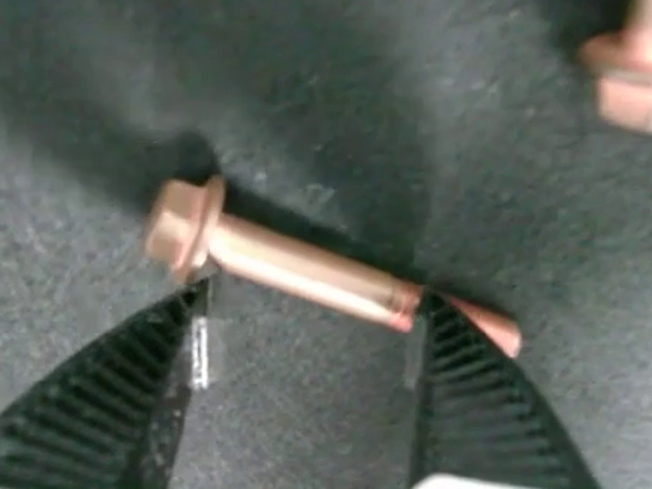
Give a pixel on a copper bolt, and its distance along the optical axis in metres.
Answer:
(285, 266), 0.112 metres

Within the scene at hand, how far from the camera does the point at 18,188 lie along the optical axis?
0.114 m

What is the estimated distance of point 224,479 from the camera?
166 millimetres

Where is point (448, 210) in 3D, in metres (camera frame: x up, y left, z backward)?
(0.005, -0.019, -0.106)

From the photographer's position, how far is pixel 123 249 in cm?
12.0

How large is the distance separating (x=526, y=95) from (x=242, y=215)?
0.155 feet

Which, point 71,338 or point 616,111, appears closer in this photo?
point 616,111

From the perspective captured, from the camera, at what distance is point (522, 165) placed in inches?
3.93

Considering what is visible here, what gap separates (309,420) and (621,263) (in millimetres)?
70

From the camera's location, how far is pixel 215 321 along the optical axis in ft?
0.414

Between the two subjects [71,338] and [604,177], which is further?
[71,338]

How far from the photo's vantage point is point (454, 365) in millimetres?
108

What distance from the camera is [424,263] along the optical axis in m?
0.114

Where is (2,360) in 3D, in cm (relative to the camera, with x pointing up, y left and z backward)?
(-2.6, 7.1, -14.6)

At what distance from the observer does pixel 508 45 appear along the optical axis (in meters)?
0.089

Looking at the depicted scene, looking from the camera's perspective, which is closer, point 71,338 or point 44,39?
point 44,39

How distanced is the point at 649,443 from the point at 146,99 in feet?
0.351

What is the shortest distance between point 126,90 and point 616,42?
0.217 feet
